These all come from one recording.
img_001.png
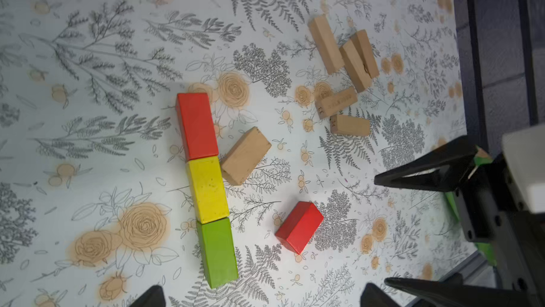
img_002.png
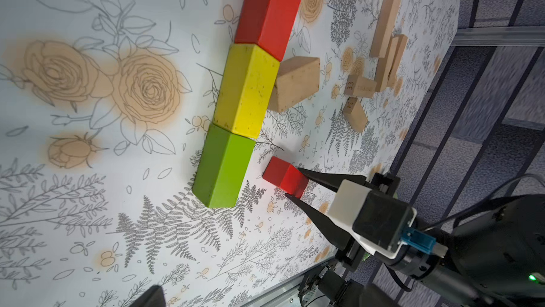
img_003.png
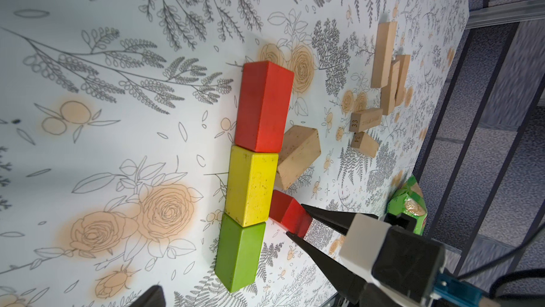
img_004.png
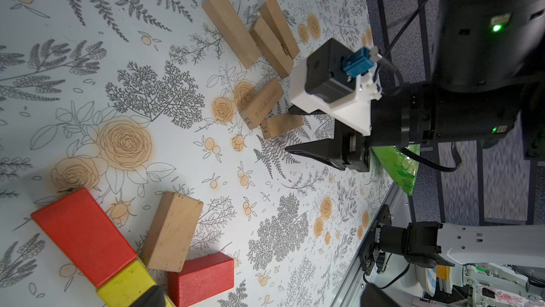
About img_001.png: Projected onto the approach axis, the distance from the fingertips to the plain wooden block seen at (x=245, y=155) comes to 144 mm.
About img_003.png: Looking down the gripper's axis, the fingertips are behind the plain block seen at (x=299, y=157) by 117 mm.
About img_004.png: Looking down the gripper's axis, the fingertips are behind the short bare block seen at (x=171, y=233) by 70 mm.
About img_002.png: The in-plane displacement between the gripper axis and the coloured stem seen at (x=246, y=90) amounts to 10 mm left and 75 mm up.
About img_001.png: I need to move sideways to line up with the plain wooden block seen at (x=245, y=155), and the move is 16 mm left.
